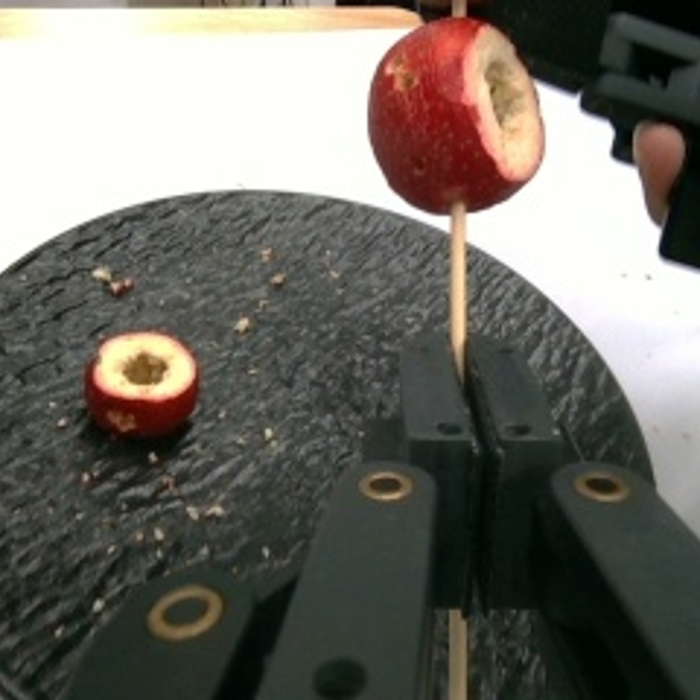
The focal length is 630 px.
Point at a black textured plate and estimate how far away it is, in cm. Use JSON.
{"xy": [53, 514], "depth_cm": 15.0}
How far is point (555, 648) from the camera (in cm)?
7.4
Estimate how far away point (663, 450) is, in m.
0.238
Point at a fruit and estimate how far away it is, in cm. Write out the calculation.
Pixel: (144, 366)
Edges: (86, 383), (196, 383)
Size in the image = 196 - 86 = 110 px
Real size ≈ 2.8 cm
Distance = focal length · real size / size in the image = 630 · 2.8 / 110 = 16.0 cm
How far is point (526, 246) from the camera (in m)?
0.319
